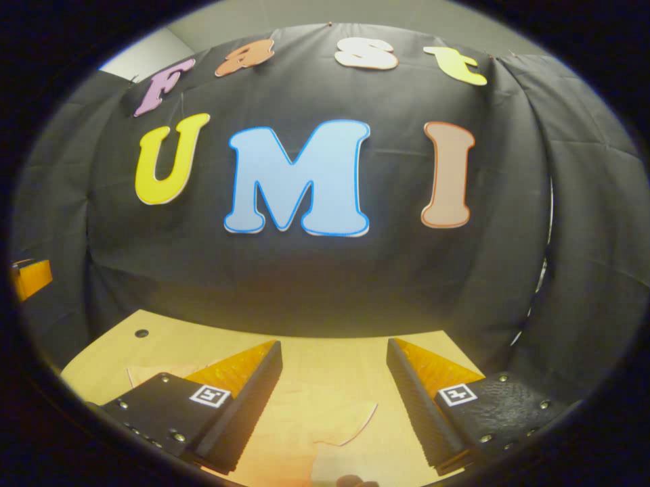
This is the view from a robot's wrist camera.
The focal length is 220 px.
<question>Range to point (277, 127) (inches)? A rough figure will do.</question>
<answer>19 inches</answer>
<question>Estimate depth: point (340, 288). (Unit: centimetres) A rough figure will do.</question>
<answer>53 centimetres</answer>
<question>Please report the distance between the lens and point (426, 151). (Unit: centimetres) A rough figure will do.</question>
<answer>45 centimetres</answer>
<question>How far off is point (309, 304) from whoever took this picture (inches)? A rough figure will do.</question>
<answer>21 inches</answer>
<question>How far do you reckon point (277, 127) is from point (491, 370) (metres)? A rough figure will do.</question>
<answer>1.09 metres</answer>
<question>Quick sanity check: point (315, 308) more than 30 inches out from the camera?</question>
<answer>no</answer>
